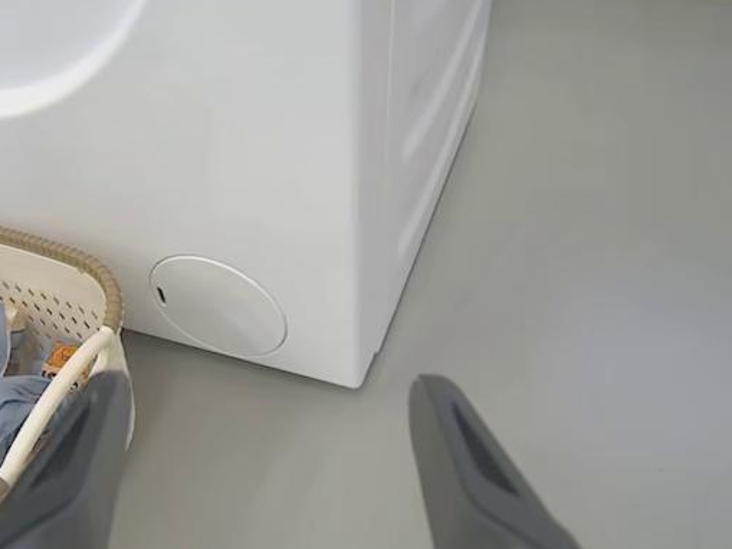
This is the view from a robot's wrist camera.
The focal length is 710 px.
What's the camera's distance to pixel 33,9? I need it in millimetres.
Approximately 363 millimeters.
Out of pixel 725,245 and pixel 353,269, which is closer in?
Closer: pixel 353,269
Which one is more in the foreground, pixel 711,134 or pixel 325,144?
Pixel 325,144 is nearer.
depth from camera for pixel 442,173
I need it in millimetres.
That's 648 millimeters.
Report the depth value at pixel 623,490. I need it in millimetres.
478 millimeters.
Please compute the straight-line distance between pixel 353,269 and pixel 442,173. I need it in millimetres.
Best guess: 261 millimeters.
